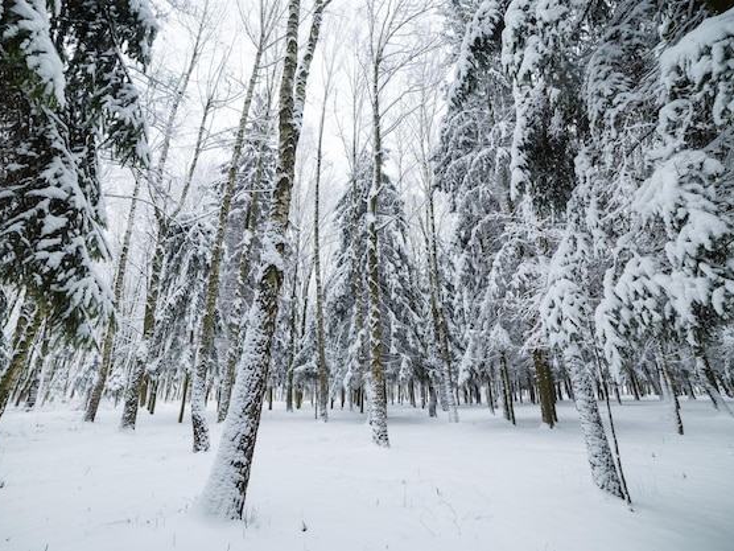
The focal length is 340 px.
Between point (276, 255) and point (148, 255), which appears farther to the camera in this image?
point (148, 255)

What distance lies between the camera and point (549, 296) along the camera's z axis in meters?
5.23

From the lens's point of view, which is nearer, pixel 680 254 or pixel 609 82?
pixel 680 254

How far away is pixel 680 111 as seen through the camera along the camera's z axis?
3637 mm

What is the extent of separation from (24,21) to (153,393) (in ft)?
59.9

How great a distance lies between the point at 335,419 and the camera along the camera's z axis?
16.5 metres

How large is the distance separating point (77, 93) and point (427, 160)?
13281 millimetres

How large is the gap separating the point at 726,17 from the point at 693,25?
4.96 ft

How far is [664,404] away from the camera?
20689 mm

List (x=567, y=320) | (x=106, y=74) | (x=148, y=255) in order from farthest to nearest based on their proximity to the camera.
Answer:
1. (x=148, y=255)
2. (x=567, y=320)
3. (x=106, y=74)

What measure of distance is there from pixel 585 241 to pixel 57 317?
7108mm

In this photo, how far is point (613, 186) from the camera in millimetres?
4652

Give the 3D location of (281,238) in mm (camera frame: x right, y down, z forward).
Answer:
(-1134, -485, 4418)

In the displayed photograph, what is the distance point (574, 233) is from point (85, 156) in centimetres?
690

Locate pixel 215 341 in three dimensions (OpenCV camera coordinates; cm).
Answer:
(-739, 322, 1619)

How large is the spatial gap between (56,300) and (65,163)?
152 cm

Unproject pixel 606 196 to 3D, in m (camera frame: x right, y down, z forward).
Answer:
(3.59, -1.19, 5.18)

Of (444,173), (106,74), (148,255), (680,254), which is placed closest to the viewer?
(680,254)

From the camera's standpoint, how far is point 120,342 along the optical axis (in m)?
20.5

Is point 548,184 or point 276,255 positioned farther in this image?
point 548,184

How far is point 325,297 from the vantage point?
1852 centimetres

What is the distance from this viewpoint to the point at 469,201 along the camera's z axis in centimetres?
1435

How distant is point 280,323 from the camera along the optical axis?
1929cm
